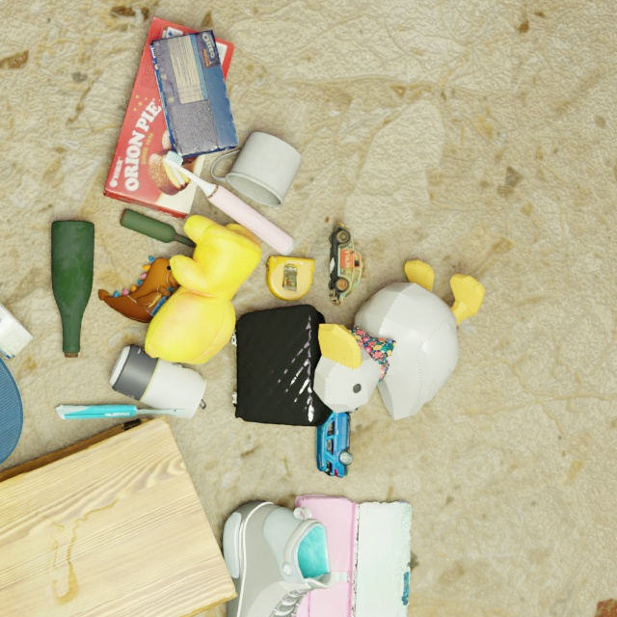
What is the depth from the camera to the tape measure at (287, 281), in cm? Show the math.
Edge pixels: (266, 277), (313, 277)
Real size parallel to the image plane ≈ 6.3 cm
Size in the image = 313 - 266 = 47 px
Focal length ≈ 880 px
Depth = focal length * real size / size in the image = 880 * 6.3 / 47 = 118.0 cm
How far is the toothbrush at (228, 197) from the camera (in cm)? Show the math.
Edge pixels: (164, 156), (292, 249)
Real size parallel to the image plane ≈ 20.4 cm
Size in the image = sqrt((292 - 164)^2 + (249 - 156)^2) = 158 px
Depth = focal length * real size / size in the image = 880 * 20.4 / 158 = 113.6 cm
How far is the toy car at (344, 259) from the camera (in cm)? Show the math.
Edge pixels: (340, 223), (338, 304)
Real size parallel to the image plane ≈ 11.0 cm
Size in the image = sqrt((340 - 338)^2 + (304 - 223)^2) = 81 px
Depth = focal length * real size / size in the image = 880 * 11.0 / 81 = 119.5 cm
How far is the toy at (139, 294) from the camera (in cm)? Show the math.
Edge pixels: (100, 299), (168, 258)
Real size parallel to the image plane ≈ 10.4 cm
Size in the image = sqrt((168 - 100)^2 + (299 - 258)^2) = 79 px
Depth = focal length * real size / size in the image = 880 * 10.4 / 79 = 115.8 cm
